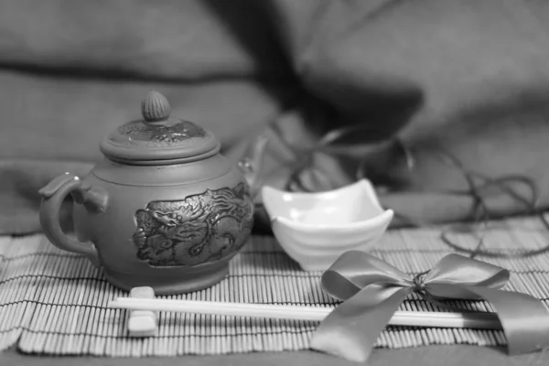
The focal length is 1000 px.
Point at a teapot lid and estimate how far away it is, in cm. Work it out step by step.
Position in the image: (158, 137)
Opposite edges: (105, 137), (216, 138)
Span in the image = √((216 - 105)² + (138 - 137)²) = 111 px
True span ≈ 6.5 cm
Depth = focal length × true span / span in the image = 1000 × 6.5 / 111 = 58.6 cm
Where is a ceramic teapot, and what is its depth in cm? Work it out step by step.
Position in the image: (158, 205)
Opposite edges: (43, 225), (257, 187)
Span in the image = √((257 - 43)² + (225 - 187)²) = 217 px
True span ≈ 12.7 cm
Depth = focal length × true span / span in the image = 1000 × 12.7 / 217 = 58.5 cm
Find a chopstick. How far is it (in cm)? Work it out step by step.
Position in the image: (304, 311)
Opposite edges: (109, 303), (499, 322)
Span in the image = √((499 - 109)² + (322 - 303)²) = 390 px
True span ≈ 22.0 cm
Depth = focal length × true span / span in the image = 1000 × 22.0 / 390 = 56.4 cm
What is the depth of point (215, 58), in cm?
76.6
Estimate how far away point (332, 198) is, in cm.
70.3
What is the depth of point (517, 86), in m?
0.739
